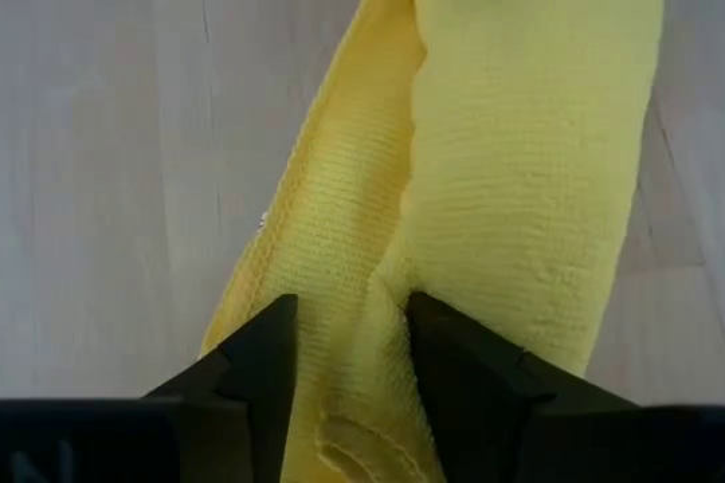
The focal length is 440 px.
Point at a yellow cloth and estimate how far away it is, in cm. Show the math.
Location: (453, 196)
Opposite edges: (278, 192), (611, 275)
Size in pixels = √((611 - 278)² + (275 - 192)²) = 343 px
Physical size ≈ 7.4 cm
Depth = focal length · physical size / size in pixels = 440 · 7.4 / 343 = 9.5 cm
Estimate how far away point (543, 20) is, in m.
0.09
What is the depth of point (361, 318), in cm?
9.9
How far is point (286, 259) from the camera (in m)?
0.10
